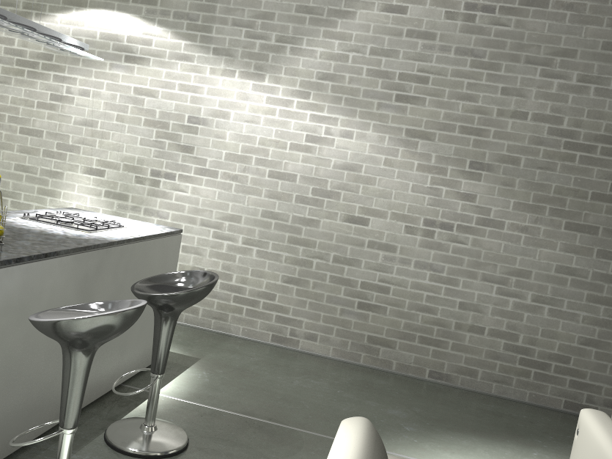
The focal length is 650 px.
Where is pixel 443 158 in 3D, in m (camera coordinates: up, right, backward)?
(0.57, 1.11, -5.30)

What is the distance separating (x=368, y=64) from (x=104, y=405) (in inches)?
131

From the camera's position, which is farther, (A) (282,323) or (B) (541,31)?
(A) (282,323)

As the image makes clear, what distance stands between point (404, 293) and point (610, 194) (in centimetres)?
177

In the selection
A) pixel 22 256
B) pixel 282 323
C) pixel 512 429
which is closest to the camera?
pixel 22 256

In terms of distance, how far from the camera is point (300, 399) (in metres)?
4.47

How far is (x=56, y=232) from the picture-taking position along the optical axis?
3613 mm

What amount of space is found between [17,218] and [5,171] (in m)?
2.50

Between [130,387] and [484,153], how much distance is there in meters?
3.22

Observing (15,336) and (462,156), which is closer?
(15,336)

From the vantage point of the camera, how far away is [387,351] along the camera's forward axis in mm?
5485

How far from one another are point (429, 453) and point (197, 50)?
3749mm

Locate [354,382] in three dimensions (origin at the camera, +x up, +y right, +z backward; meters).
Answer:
(-1.18, 0.37, -5.05)

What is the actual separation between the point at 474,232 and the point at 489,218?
16 centimetres

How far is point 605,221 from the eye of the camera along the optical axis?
16.8ft

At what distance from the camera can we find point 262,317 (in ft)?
18.6

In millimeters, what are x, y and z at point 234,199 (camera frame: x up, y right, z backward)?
(259, -627, -5647)

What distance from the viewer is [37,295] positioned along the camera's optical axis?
118 inches

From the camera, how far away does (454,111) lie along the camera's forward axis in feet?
17.3

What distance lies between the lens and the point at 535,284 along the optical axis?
5236 millimetres

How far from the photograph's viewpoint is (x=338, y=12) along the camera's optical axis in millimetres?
5380

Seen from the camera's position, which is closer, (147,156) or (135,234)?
(135,234)

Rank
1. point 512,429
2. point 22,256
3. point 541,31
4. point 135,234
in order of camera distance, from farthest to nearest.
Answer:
point 541,31 → point 512,429 → point 135,234 → point 22,256
